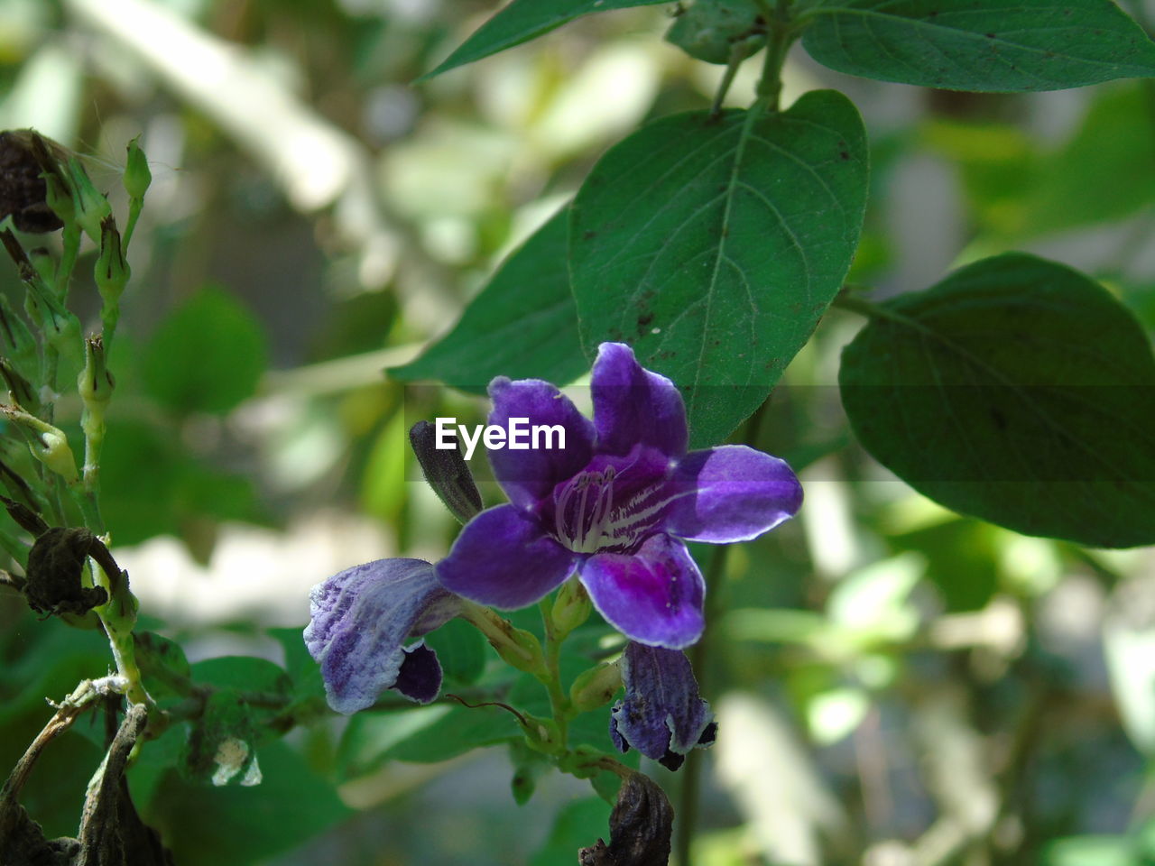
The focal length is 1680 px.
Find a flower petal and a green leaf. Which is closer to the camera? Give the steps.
Flower petal: at (375, 628), depth ≈ 19.5 cm
Green leaf: at (718, 246), depth ≈ 21.8 cm
Compare the depths: 19.5 < 21.8
Answer: flower petal
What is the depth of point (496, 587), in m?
0.184
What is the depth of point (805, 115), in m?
0.233
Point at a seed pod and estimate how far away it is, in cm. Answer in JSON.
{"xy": [446, 473], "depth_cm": 21.1}
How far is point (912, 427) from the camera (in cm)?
25.2
